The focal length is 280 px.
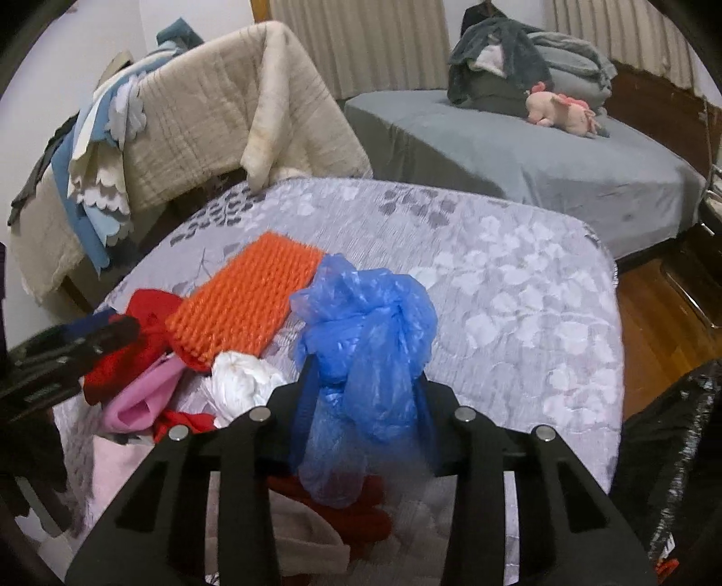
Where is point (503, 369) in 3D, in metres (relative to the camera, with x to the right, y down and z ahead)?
(0.082, 0.043, 0.144)

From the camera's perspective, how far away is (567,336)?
145mm

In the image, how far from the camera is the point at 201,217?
0.37 metres

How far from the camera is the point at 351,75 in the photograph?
1.74m

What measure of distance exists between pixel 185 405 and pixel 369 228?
224mm

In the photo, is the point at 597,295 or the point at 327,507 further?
the point at 597,295

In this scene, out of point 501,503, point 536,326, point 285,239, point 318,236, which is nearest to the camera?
point 501,503

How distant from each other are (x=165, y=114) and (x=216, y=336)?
456mm

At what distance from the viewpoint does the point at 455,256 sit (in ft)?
0.71

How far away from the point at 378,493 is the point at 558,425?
0.10 m

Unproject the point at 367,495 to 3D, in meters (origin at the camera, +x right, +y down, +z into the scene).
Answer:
(0.002, 0.091, 0.103)

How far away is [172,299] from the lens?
17.7 cm

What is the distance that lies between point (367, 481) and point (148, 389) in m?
0.14

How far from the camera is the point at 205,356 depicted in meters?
0.15

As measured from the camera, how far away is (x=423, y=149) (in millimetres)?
697

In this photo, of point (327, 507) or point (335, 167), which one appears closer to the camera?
point (327, 507)

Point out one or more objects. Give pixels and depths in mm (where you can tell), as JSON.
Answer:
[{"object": "grey bed", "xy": [541, 153], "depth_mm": 472}, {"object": "pink plush toy", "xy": [563, 108], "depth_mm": 618}, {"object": "orange bubble-wrap sheet", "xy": [248, 298], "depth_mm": 192}, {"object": "crumpled blue plastic bag", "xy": [365, 334], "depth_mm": 106}, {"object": "black trash bag", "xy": [676, 451]}, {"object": "crumpled white tissue", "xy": [244, 383], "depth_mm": 119}]

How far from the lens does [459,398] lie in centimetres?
13.9
